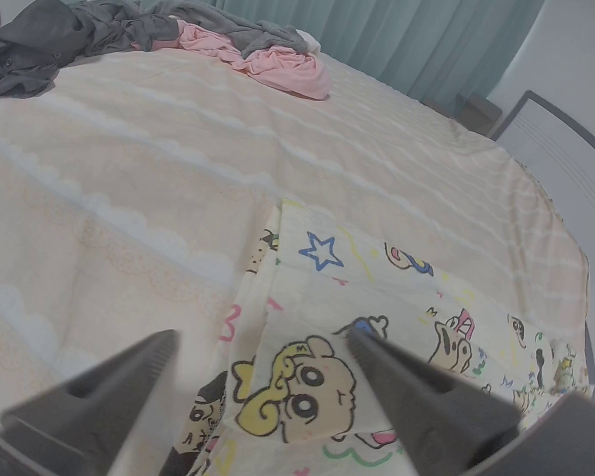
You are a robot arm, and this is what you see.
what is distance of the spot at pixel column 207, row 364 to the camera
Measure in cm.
8.9
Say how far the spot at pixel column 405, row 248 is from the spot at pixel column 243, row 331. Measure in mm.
157
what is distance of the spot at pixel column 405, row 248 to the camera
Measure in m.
0.195
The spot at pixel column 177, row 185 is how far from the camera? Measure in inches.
5.4
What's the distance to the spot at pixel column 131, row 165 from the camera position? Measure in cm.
13.0
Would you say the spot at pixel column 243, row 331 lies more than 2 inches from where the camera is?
Yes
